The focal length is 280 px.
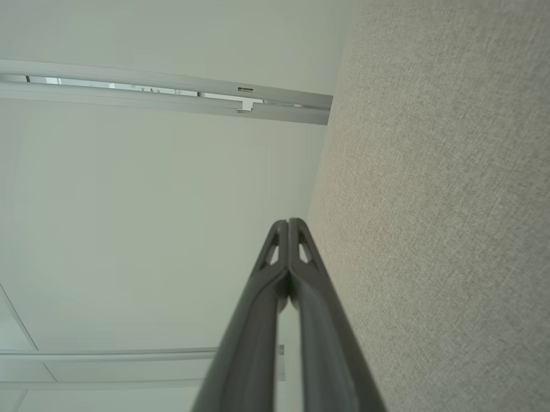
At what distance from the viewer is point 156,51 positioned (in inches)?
23.16

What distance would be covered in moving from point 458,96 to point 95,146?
28.25 inches

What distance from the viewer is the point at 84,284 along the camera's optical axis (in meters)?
0.801

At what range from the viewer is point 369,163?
0.260m

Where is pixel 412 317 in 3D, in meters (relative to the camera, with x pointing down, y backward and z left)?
(0.079, -0.197, -0.097)

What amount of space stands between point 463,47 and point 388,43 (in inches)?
3.71

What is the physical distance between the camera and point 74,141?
0.637 metres

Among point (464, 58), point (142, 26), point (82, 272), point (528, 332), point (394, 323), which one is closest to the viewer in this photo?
point (528, 332)

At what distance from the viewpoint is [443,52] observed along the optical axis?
0.577 ft

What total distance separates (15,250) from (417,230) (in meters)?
0.942

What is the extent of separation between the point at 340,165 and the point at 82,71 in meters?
0.575

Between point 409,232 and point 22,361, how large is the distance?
1303 mm

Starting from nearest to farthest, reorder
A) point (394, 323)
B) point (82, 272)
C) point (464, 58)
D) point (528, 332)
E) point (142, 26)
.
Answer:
point (528, 332), point (464, 58), point (394, 323), point (142, 26), point (82, 272)

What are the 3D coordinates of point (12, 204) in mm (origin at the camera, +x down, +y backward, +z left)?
(-3, -669, 632)

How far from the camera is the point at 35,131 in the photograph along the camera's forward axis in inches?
24.23

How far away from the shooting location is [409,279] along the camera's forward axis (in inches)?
7.85

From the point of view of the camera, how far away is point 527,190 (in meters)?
0.125

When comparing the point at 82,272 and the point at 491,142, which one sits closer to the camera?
the point at 491,142

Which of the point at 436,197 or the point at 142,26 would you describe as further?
the point at 142,26

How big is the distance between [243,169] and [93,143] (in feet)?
1.151

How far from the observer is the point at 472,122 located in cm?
15.3

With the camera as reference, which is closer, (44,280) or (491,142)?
(491,142)

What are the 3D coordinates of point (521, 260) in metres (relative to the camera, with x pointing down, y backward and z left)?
(0.025, -0.127, -0.115)
